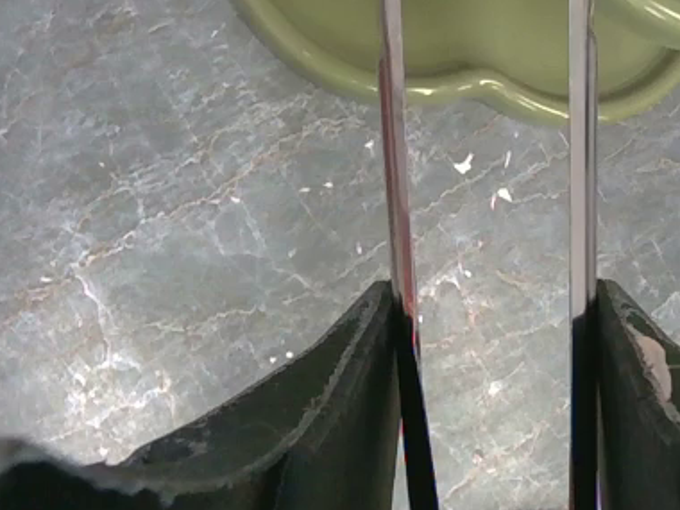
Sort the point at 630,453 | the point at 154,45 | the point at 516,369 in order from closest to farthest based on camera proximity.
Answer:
the point at 630,453 < the point at 154,45 < the point at 516,369

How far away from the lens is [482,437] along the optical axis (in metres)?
0.375

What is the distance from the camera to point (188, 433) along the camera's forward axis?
0.086 m

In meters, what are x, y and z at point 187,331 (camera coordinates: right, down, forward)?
(-0.062, 0.032, 0.353)

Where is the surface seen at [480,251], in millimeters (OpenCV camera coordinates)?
(68, -2, 369)

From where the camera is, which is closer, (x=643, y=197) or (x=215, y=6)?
(x=215, y=6)

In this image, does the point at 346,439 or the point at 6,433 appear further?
the point at 6,433

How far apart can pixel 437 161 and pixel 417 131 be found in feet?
0.056

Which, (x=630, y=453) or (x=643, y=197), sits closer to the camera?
(x=630, y=453)

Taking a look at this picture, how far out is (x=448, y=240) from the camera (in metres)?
0.367

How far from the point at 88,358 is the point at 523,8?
0.247 metres

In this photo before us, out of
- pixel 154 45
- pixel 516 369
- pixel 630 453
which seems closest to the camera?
pixel 630 453

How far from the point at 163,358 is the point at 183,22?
0.143 metres

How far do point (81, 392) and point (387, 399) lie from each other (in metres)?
0.258

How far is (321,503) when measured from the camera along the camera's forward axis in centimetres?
7.7

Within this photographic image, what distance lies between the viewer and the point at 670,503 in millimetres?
67

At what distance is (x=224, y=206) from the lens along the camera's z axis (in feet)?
1.153

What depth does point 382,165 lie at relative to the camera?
1.181ft

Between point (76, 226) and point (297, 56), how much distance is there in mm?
114

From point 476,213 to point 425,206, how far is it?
0.026 m

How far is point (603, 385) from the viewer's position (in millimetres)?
110

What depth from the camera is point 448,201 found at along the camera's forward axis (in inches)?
14.41

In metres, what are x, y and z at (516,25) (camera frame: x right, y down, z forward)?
(0.084, -0.110, 0.359)
